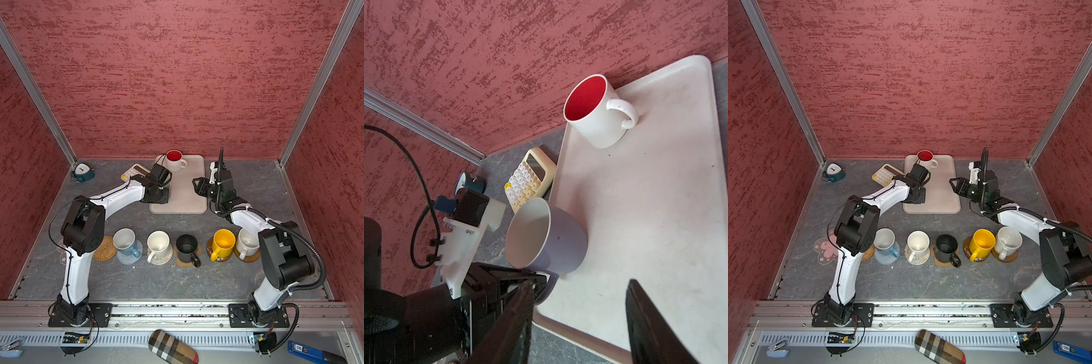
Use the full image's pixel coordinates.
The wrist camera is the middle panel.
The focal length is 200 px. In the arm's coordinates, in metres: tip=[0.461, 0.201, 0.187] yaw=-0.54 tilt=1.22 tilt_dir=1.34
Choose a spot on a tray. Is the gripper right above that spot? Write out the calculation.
Tray: at (666, 221)
Spot straight below the gripper: (683, 315)
Error right in the picture ≈ 0.009 m (measured in the arm's xy plane; from this camera angle, the point appears left of the landing spot)
Error up in the picture ≈ 0.090 m
Picture right, in the arm's axes = (cos(yaw), sin(yaw)) = (cos(-0.54), sin(-0.54)) = (0.858, -0.514)
Picture up, in the arm's axes = (-sin(yaw), cos(yaw)) = (0.514, 0.858)
Move = error right × picture right + error up × picture up = 0.009 × (0.858, -0.514) + 0.090 × (0.514, 0.858) = (0.054, 0.073) m
Target = tip + move = (0.461, 0.201) + (0.054, 0.073) = (0.515, 0.274) m
Length of the move = √(0.054² + 0.073²) = 0.091 m
Lined up (within 0.02 m)? 0.091 ≥ 0.02, so no
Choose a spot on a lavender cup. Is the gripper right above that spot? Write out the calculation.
Lavender cup: at (551, 239)
Spot straight below the gripper: (683, 315)
Error right in the picture ≈ -0.107 m
Error up in the picture ≈ 0.075 m
Picture right, in the arm's axes = (cos(yaw), sin(yaw)) = (cos(-0.54), sin(-0.54)) = (0.858, -0.514)
Picture up, in the arm's axes = (-sin(yaw), cos(yaw)) = (0.514, 0.858)
Move = error right × picture right + error up × picture up = -0.107 × (0.858, -0.514) + 0.075 × (0.514, 0.858) = (-0.053, 0.119) m
Target = tip + move = (0.461, 0.201) + (-0.053, 0.119) = (0.408, 0.320) m
Length of the move = √((-0.053)² + 0.119²) = 0.130 m
Lined up (within 0.02 m)? 0.130 ≥ 0.02, so no
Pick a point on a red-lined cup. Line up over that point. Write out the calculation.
Red-lined cup: at (599, 111)
Spot straight below the gripper: (683, 315)
Error right in the picture ≈ -0.021 m
Error up in the picture ≈ 0.229 m
Picture right, in the arm's axes = (cos(yaw), sin(yaw)) = (cos(-0.54), sin(-0.54)) = (0.858, -0.514)
Picture up, in the arm's axes = (-sin(yaw), cos(yaw)) = (0.514, 0.858)
Move = error right × picture right + error up × picture up = -0.021 × (0.858, -0.514) + 0.229 × (0.514, 0.858) = (0.100, 0.207) m
Target = tip + move = (0.461, 0.201) + (0.100, 0.207) = (0.561, 0.408) m
Length of the move = √(0.100² + 0.207²) = 0.230 m
Lined up before the move (within 0.02 m)? 0.230 ≥ 0.02, so no
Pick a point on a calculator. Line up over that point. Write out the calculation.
Calculator: at (530, 179)
Spot straight below the gripper: (683, 315)
Error right in the picture ≈ -0.227 m
Error up in the picture ≈ 0.239 m
Picture right, in the arm's axes = (cos(yaw), sin(yaw)) = (cos(-0.54), sin(-0.54)) = (0.858, -0.514)
Picture up, in the arm's axes = (-sin(yaw), cos(yaw)) = (0.514, 0.858)
Move = error right × picture right + error up × picture up = -0.227 × (0.858, -0.514) + 0.239 × (0.514, 0.858) = (-0.072, 0.322) m
Target = tip + move = (0.461, 0.201) + (-0.072, 0.322) = (0.389, 0.523) m
Length of the move = √((-0.072)² + 0.322²) = 0.330 m
Lined up before the move (within 0.02 m)? 0.330 ≥ 0.02, so no
